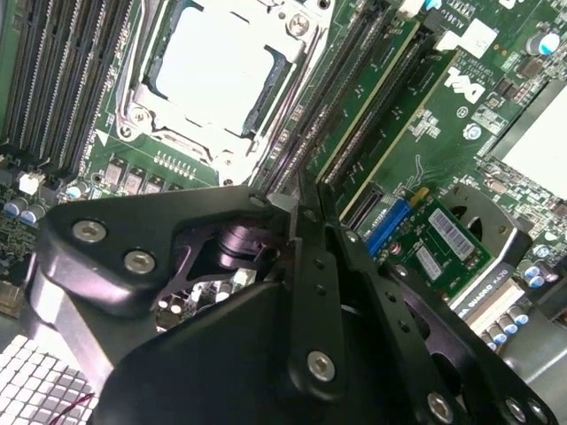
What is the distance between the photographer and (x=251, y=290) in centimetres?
8.6

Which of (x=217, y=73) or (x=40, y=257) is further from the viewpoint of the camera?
(x=217, y=73)

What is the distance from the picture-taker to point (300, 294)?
0.266 feet

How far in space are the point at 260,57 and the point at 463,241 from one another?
0.371 feet

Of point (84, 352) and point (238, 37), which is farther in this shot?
point (238, 37)

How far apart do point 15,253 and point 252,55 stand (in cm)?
18.2

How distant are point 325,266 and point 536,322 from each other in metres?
0.196

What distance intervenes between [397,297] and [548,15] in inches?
5.70

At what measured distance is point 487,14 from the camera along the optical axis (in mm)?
149

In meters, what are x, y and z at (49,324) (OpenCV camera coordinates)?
(-0.050, 0.024, 0.074)

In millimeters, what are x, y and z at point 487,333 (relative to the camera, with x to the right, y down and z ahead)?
(134, 81, 227)

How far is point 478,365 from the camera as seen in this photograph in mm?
90

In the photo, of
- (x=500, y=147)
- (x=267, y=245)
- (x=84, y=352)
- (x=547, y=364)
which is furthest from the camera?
(x=547, y=364)

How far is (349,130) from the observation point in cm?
15.6

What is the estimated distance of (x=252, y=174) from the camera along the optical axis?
0.596 ft

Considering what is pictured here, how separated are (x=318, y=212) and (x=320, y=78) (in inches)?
2.56

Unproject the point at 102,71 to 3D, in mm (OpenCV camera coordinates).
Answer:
(-82, -63, 159)

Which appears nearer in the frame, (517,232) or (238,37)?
(517,232)

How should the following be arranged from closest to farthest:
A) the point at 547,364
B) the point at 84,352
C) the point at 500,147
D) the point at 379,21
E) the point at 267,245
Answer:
the point at 84,352
the point at 267,245
the point at 379,21
the point at 500,147
the point at 547,364

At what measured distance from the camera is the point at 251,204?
116mm

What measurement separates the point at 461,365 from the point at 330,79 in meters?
0.124

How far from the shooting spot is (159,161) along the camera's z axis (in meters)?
0.180

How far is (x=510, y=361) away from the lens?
22.4cm
